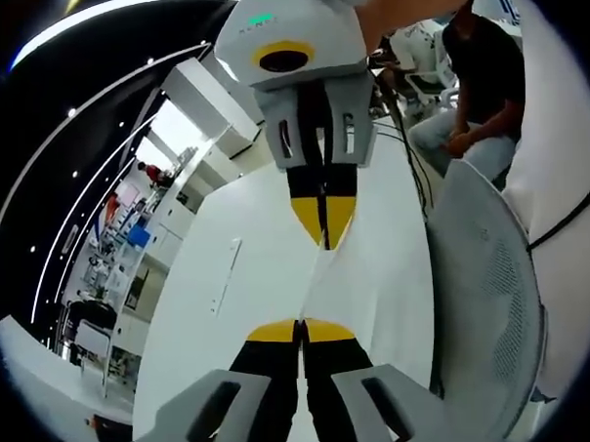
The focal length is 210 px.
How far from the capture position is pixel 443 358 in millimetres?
205

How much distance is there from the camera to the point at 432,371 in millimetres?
206

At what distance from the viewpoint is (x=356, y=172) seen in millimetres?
132

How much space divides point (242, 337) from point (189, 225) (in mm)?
2372

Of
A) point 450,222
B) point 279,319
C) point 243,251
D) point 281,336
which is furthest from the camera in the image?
point 243,251

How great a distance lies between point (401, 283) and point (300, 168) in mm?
301

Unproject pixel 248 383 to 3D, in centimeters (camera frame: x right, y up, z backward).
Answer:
(-1.4, -4.9, -4.7)

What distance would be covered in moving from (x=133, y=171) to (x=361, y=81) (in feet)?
22.020

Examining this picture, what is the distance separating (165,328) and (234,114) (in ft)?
13.557

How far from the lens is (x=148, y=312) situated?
9.101 ft

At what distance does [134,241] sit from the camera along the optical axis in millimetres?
1933

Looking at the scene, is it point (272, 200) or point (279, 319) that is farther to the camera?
point (272, 200)

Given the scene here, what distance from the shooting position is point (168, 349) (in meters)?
0.592

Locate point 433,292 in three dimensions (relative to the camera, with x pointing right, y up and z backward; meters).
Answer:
(0.234, -0.120, -0.278)

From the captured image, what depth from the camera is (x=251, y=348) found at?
0.072 m

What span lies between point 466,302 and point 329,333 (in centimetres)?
28.0

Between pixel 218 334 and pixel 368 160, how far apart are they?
1.948 ft

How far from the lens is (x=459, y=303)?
0.226 metres

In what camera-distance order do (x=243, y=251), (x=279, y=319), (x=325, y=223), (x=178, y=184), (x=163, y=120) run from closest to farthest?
(x=325, y=223) → (x=279, y=319) → (x=243, y=251) → (x=178, y=184) → (x=163, y=120)

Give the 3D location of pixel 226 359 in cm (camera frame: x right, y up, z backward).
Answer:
(-18.2, -36.4, -43.4)

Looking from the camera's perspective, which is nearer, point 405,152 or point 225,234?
point 405,152

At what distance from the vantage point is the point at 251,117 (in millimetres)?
4533

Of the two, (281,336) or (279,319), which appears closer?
(281,336)
